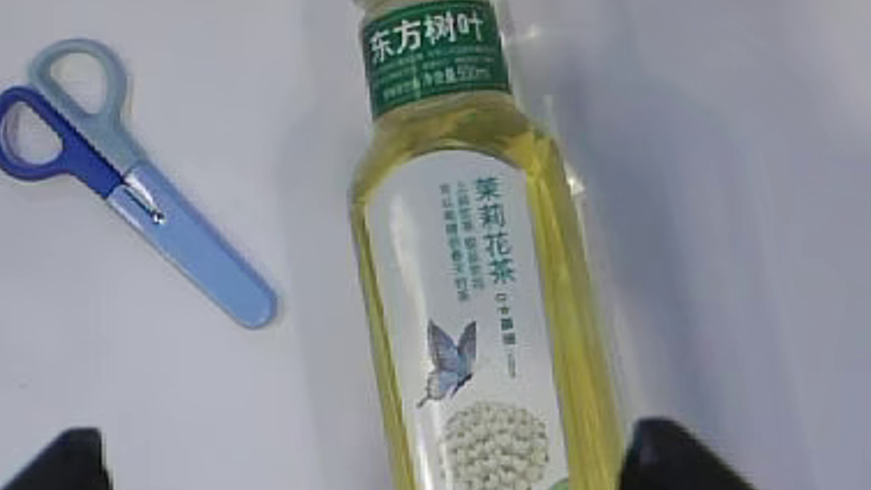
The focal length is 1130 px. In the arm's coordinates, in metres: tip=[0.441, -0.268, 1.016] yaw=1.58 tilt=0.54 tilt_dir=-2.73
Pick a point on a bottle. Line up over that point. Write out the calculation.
Bottle: at (479, 361)
Going straight down, the gripper lands at: (500, 362)
Offset right in the image ≈ -0.005 m
Offset up in the image ≈ 0.000 m
Image right, in the arm's axes = (cos(yaw), sin(yaw)) = (cos(1.58), sin(1.58)) = (-0.009, 1.000)
Image up, in the arm's axes = (-sin(yaw), cos(yaw)) = (-1.000, -0.009)
Move = offset right * image right + offset up * image up = -0.005 * (-0.009, 1.000) + 0.000 * (-1.000, -0.009) = (0.000, -0.005) m
New position = tip + move = (0.441, -0.268) + (0.000, -0.005) = (0.441, -0.273) m
Distance to move = sqrt(0.000^2 + (-0.005)^2) = 0.005 m
Lined up before the move (within 0.02 m)? 0.005 < 0.02, so yes
